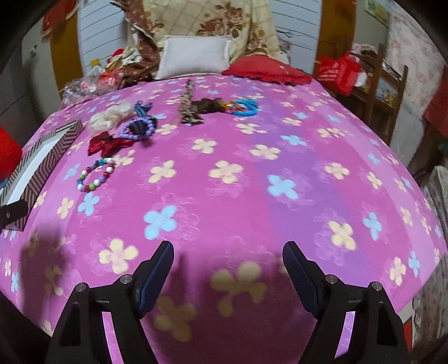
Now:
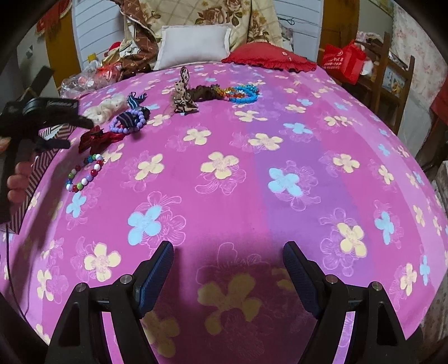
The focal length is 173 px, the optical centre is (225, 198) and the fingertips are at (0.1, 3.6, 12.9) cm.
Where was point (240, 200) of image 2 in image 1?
[245, 201]
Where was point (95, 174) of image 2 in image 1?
[107, 176]
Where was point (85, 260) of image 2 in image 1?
[100, 254]
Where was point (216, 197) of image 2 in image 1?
[224, 199]
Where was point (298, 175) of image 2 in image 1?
[294, 181]
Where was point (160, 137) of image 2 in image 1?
[170, 145]
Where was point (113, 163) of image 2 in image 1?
[125, 167]
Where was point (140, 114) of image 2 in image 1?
[149, 123]
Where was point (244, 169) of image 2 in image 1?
[248, 175]
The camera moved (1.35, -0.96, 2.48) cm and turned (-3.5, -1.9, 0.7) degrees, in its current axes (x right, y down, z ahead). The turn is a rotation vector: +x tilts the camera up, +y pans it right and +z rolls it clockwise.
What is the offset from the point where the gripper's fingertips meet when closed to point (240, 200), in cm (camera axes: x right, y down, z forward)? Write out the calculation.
Match in image 1: (245, 201)
Lens distortion: small
Corrected for the turn = (245, 201) rotated by (3.5, 1.9, -0.7) degrees = (251, 190)
Parallax in x = 251 - 240 = 11 px
Pixels from centre = 251 - 225 = 26 px
Depth = (focal length · move right - pixels from centre · move ahead) / parallax = (173 · 1.35 - 26 · 2.48) / 11 = (233.55 - 64.48) / 11 = 169.07 / 11 = 15.4 cm
Right of the camera = (x - centre x) · depth / focal length = (240 - 225) · 15.4 / 173 = 1.3 cm
Down from the camera = (y - centre y) · depth / focal length = (200 - 198) · 15.4 / 173 = 0.2 cm
Offset = (right, down, depth) - fingertips = (1.3, 0.2, 15.4) - (0.1, 3.6, 12.9) = (1.2, -3.4, 2.5) cm
Would the fingertips close on that exact spot? no
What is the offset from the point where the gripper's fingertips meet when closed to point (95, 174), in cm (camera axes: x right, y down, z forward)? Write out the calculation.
Match in image 1: (107, 176)
Lens distortion: too large to triangulate
Estimated depth ≈ 18.2 cm
Right of the camera ≈ -17.5 cm
Down from the camera ≈ -3.3 cm
Offset = (right, down, depth) - fingertips = (-17.5, -3.3, 18.2) - (0.1, 3.6, 12.9) = (-17.6, -6.9, 5.3) cm
Would the fingertips close on that exact spot? no
